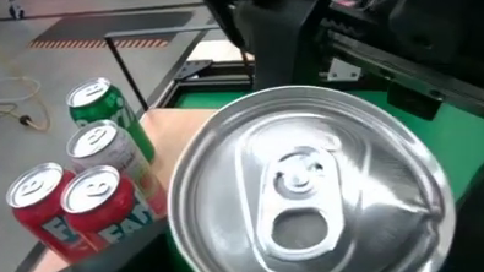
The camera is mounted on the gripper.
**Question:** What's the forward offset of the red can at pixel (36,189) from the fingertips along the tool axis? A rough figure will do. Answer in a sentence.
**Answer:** Along where the gripper points, the separation between its tips and the red can at pixel (36,189) is 24 centimeters.

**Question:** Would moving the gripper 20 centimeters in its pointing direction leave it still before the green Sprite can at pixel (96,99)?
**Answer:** yes

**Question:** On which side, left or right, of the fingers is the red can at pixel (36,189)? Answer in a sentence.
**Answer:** Compared with the jaws, the red can at pixel (36,189) is off to the left.

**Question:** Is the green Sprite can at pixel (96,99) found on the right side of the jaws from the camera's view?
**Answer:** no

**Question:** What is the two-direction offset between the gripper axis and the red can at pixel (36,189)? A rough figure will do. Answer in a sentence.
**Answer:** The in-plane displacement from the gripper axis to the red can at pixel (36,189) amounts to 24 centimeters left and 9 centimeters down.

